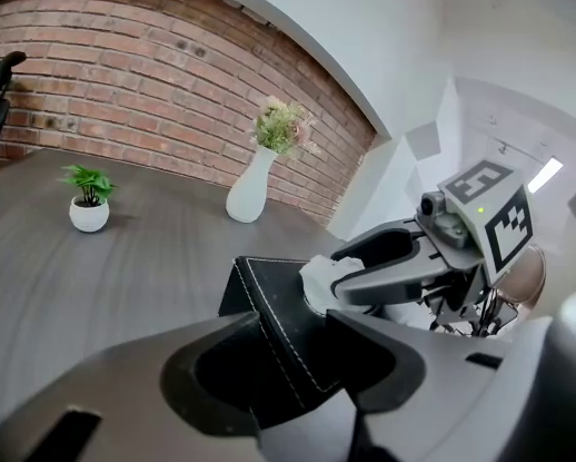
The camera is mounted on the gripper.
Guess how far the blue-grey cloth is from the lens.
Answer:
I can't find the blue-grey cloth in this picture.
is the point at (x=234, y=313) nearer to camera compared to the point at (x=403, y=300)
True or false?
Answer:
False.
For this image, determine the depth of the point at (x=321, y=386).
Answer:
Depth: 79 millimeters.
Find the tissue. Give the pixel, then the depth in mm.
Answer:
(x=318, y=277), 141 millimeters
